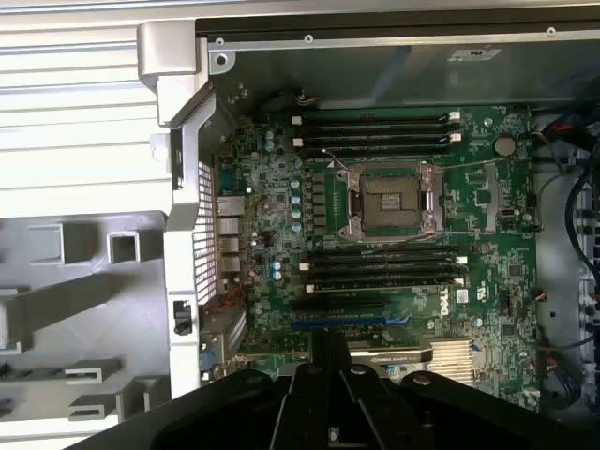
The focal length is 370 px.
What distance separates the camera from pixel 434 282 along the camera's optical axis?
0.351 m

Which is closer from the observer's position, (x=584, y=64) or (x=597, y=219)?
(x=584, y=64)

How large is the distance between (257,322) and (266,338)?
0.140 ft

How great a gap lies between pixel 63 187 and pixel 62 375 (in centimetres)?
18.4

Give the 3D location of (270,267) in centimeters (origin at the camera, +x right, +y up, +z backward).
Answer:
(-2.8, -3.8, -36.2)

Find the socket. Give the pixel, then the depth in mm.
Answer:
[392, 201], 357 mm

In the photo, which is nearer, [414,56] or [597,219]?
[414,56]

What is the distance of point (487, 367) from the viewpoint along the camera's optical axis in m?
0.366

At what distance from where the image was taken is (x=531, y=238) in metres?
0.364

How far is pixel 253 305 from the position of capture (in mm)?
365

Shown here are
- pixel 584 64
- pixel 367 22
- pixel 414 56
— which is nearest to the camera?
pixel 367 22

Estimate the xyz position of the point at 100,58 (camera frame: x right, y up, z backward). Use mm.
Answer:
(-201, 173, -370)

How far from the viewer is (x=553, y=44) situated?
0.221 meters

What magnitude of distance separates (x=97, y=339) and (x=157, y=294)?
0.252 ft

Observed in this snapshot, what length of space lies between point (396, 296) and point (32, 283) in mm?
365

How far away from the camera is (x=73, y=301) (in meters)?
0.313

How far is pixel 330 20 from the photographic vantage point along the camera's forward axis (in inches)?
8.17

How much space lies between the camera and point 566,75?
29.5cm
